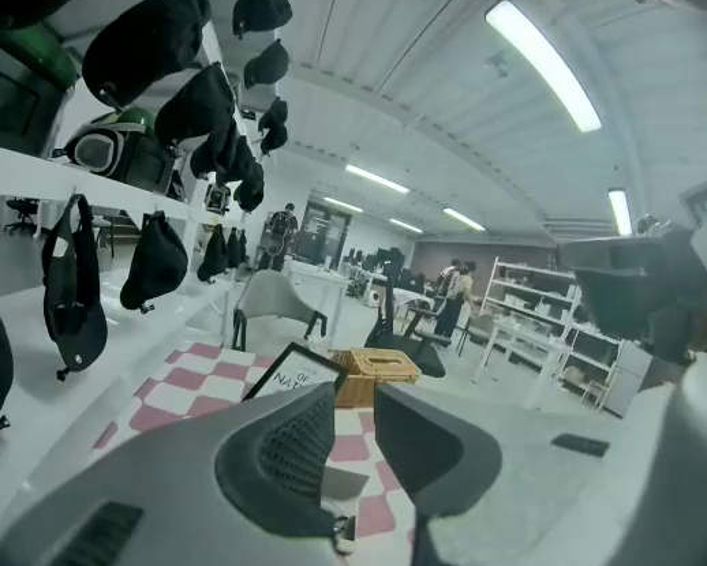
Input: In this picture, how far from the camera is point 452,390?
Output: Close to 183.5 cm.
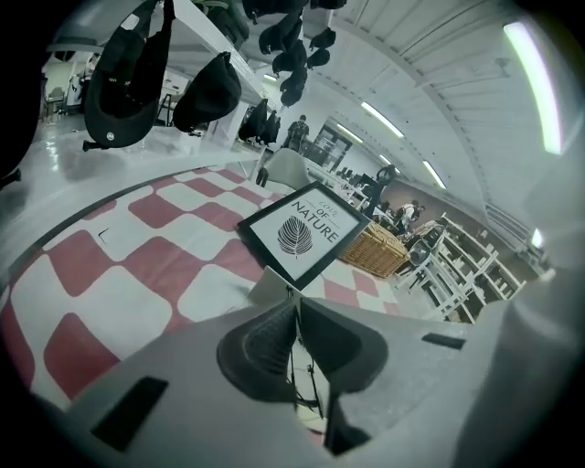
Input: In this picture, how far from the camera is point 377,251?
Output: Close to 31.4 cm.
